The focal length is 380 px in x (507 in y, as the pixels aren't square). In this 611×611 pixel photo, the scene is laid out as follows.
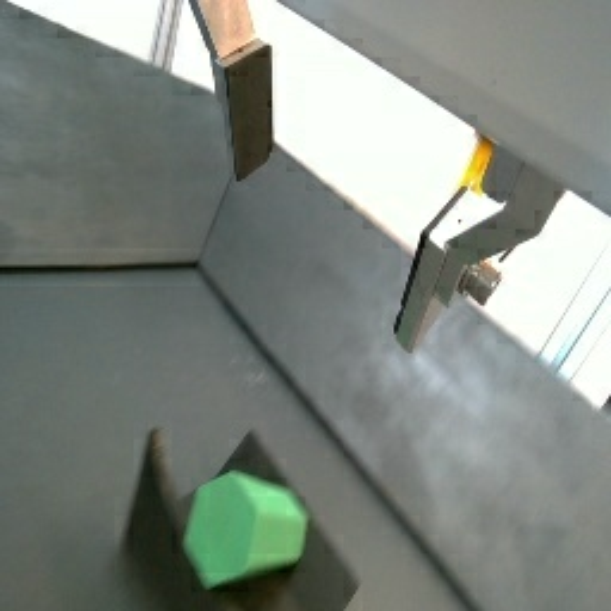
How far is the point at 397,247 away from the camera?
1.607ft

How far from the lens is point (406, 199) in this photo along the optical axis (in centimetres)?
57.7

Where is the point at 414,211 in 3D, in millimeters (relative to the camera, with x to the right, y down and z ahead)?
(178, -112, 573)

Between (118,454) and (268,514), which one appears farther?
(118,454)

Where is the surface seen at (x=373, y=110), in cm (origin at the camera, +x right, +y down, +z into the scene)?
(12.0, -23.7, 59.5)

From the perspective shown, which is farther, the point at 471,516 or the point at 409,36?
the point at 471,516

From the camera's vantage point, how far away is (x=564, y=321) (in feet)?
1.481

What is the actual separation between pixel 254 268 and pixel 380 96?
0.294 meters

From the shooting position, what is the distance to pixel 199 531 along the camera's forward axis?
0.623ft

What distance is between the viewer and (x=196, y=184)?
54.1cm

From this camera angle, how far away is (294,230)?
52.5 cm

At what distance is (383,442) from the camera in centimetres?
39.5

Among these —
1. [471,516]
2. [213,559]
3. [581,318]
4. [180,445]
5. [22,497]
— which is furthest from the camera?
[581,318]

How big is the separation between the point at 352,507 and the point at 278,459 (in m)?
0.078

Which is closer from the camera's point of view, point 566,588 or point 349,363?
point 566,588

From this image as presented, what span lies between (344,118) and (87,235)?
0.418m

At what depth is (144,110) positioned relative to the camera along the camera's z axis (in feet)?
1.586

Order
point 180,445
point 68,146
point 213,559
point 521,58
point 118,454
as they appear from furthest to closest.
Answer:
point 68,146 > point 180,445 > point 118,454 > point 213,559 > point 521,58

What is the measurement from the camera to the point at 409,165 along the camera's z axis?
1.864 feet

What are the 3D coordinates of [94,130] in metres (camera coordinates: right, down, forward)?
(-0.237, -0.156, 0.431)

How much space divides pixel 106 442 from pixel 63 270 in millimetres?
192

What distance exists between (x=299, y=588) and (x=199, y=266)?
366mm

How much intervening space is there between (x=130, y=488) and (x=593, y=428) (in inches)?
16.83
